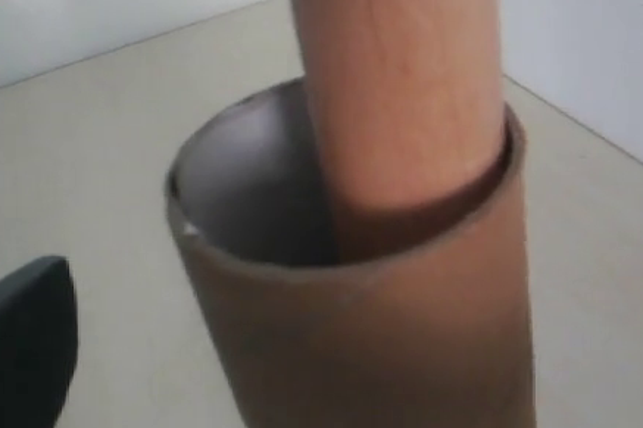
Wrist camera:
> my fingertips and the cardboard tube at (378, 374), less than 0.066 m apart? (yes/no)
yes
